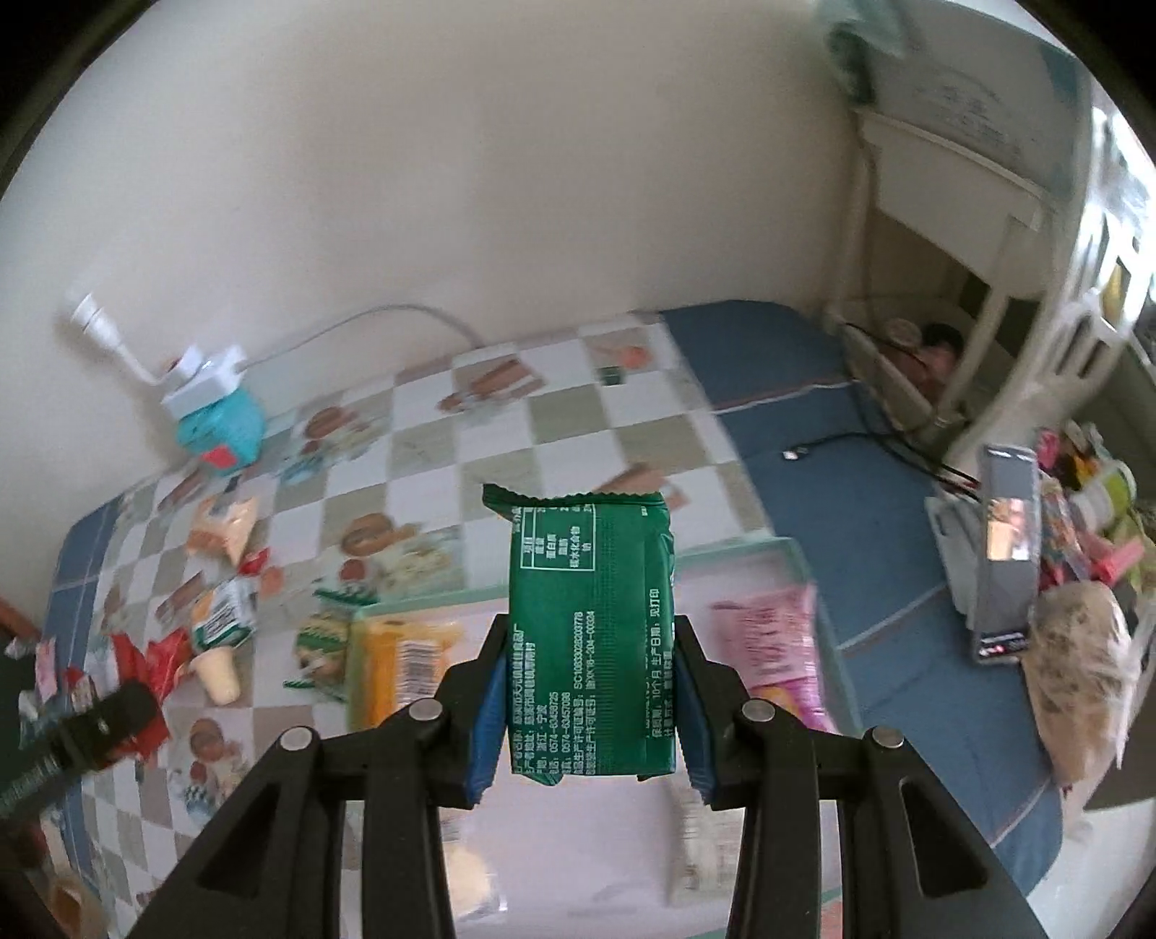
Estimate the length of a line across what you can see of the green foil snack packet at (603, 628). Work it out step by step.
Real span ≈ 3.8 cm
Edges: (510, 636), (673, 623)
Apparent span = √((673 − 510)² + (636 − 623)²) = 164 px
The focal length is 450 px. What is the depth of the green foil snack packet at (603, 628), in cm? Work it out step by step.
Depth = focal length × real span ÷ apparent span = 450 × 3.8 ÷ 164 = 10.4 cm
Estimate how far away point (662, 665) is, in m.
0.10
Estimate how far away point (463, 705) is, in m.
0.08
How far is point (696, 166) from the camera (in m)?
0.33
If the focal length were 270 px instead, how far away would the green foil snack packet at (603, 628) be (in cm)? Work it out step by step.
Depth = focal length × real span ÷ apparent span = 270 × 3.8 ÷ 164 = 6.3 cm
